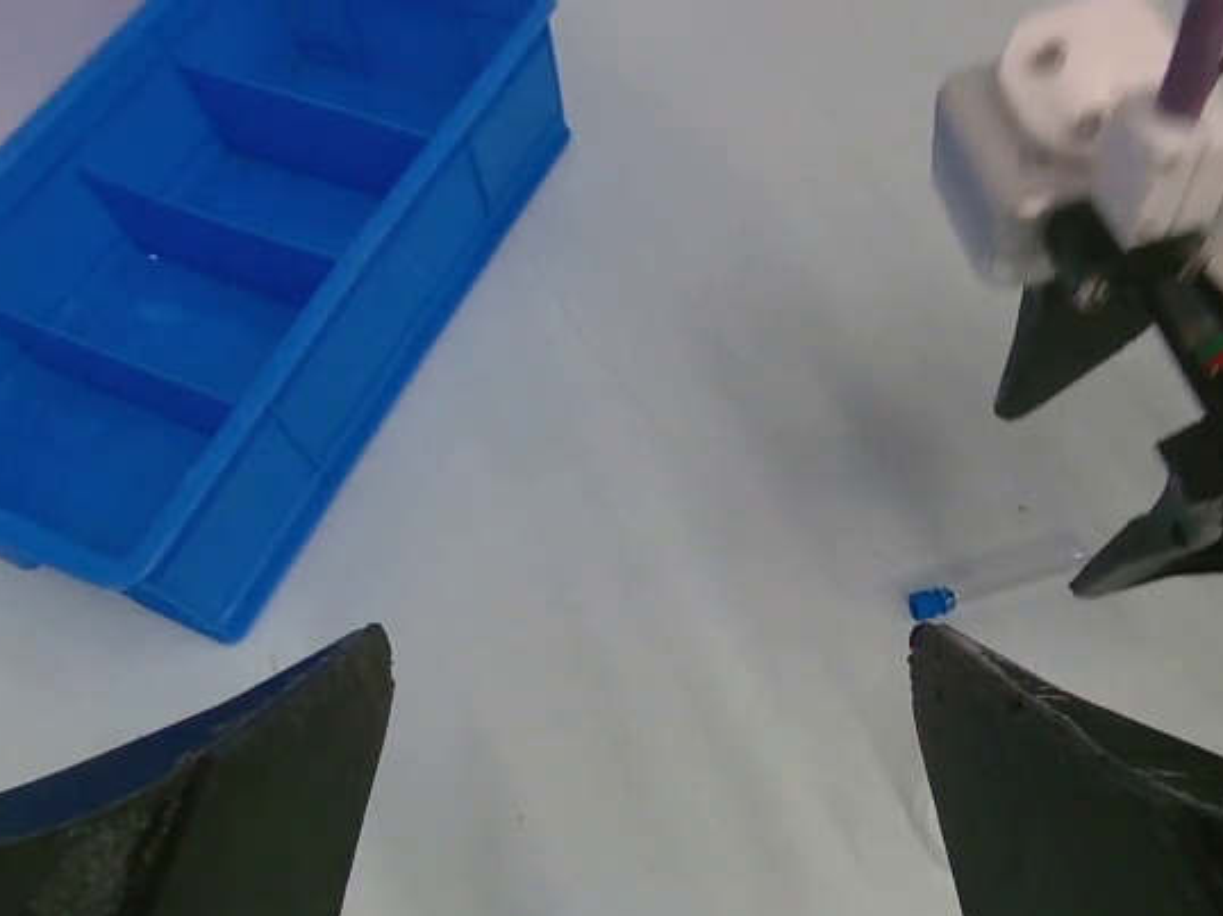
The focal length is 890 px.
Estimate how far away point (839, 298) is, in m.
0.453
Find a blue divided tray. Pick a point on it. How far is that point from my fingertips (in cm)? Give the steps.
Where the fingertips would meet: at (651, 658), depth: about 14.9 cm
Blue divided tray: at (192, 282), depth: about 46.8 cm
Forward = object depth - fingertip depth = 46.8 - 14.9 = 31.9 cm
Right of the fingertips: about -24.8 cm
Down from the fingertips: about -16.1 cm
Distance = sqrt(forward^2 + right^2 + down^2) = sqrt(31.9^2 + (-24.8)^2 + (-16.1)^2) = 43.5 cm
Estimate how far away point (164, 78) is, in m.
0.456
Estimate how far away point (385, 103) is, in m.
0.514
